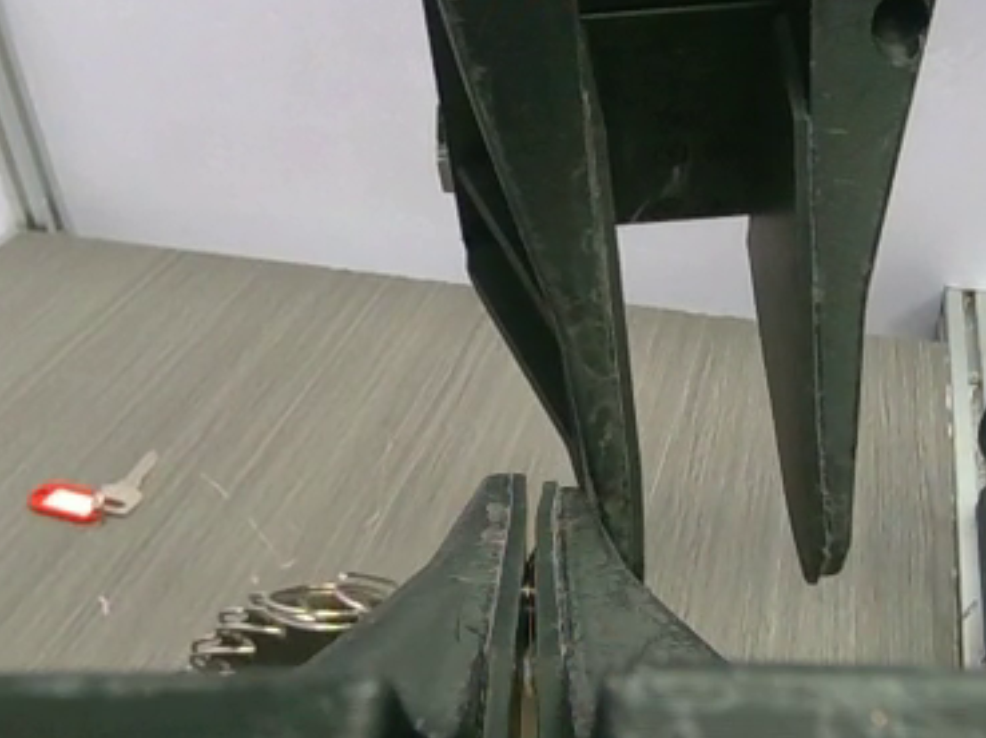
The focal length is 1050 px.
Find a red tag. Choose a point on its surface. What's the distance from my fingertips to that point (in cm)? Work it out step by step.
Where the fingertips would meet: at (524, 501), depth ≈ 14.9 cm
Red tag: at (73, 504), depth ≈ 56.4 cm
Ahead = object depth - fingertip depth = 56.4 - 14.9 = 41.5 cm
Right of the fingertips ≈ -25.0 cm
Down from the fingertips ≈ 4.9 cm
Distance = √(ahead² + right² + down²) = √(41.5² + (-25.0)² + 4.9²) = 48.7 cm
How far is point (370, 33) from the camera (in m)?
0.717
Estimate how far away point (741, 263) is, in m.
0.726
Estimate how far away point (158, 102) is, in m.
0.796
